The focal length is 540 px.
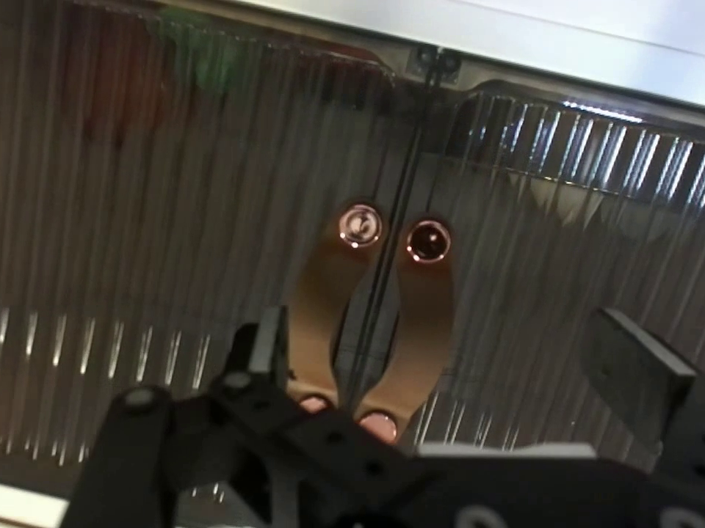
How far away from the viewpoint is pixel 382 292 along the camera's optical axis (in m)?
0.196

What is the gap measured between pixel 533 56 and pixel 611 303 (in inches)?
3.65

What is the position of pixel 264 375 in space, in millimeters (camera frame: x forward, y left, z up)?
(119, 20, -25)

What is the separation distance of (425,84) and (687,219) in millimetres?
104

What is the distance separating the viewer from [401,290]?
0.632 ft

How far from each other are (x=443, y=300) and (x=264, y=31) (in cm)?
11.0

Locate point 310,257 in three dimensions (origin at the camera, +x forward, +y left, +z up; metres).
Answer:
(0.194, 0.015, 0.003)

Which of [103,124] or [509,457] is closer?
[509,457]

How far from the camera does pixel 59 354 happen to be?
213mm

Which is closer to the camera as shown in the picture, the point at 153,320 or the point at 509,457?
the point at 509,457

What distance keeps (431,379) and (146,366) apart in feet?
0.368

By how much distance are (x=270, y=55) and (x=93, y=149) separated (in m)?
0.074

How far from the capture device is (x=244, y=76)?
0.611 ft

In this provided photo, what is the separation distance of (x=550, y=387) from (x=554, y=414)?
0.012 metres

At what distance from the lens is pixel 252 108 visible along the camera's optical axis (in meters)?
0.189

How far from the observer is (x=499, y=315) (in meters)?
0.203

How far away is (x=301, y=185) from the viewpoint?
0.195m

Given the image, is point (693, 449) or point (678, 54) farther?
point (678, 54)

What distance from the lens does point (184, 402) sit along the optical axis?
0.372ft

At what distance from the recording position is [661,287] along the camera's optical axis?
0.654 ft

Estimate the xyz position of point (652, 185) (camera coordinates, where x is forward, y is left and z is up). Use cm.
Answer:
(19.1, -10.4, 2.7)
